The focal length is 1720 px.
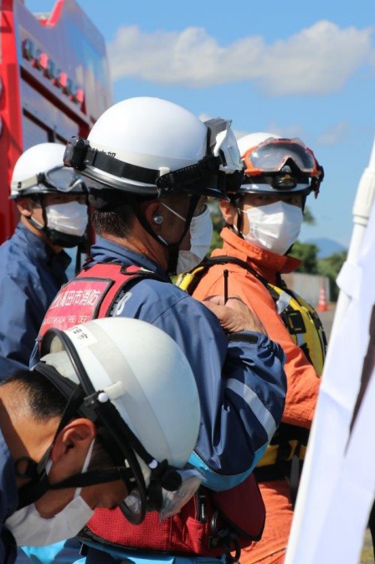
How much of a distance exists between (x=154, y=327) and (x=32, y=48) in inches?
407

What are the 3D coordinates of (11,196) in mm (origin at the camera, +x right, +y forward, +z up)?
(-1185, 11558, 577)

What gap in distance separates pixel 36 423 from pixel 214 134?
2.11 m

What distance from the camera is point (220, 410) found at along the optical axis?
4.49m

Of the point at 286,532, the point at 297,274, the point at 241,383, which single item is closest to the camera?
the point at 241,383

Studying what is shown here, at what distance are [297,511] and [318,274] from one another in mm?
73860

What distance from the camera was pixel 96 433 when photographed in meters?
3.70

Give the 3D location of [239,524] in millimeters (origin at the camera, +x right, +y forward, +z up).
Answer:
(148, 4861, -686)

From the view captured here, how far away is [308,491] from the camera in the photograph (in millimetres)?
2890

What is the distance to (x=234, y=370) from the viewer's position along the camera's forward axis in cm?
468

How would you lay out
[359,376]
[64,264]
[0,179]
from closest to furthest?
[359,376]
[64,264]
[0,179]

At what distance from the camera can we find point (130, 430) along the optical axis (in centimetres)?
378

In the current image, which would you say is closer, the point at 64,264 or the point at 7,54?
the point at 64,264

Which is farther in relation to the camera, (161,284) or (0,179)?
(0,179)

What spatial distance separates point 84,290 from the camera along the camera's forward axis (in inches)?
196

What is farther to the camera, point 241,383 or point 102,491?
point 241,383

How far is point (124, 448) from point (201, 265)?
3.36m

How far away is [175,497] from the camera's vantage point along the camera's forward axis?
407cm

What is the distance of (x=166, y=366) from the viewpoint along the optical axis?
3.87m

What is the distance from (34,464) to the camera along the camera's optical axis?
3.54 m

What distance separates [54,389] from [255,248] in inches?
155

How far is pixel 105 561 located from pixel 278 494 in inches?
67.9

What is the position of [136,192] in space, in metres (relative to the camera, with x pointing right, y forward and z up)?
(-0.15, 5.14, 0.27)
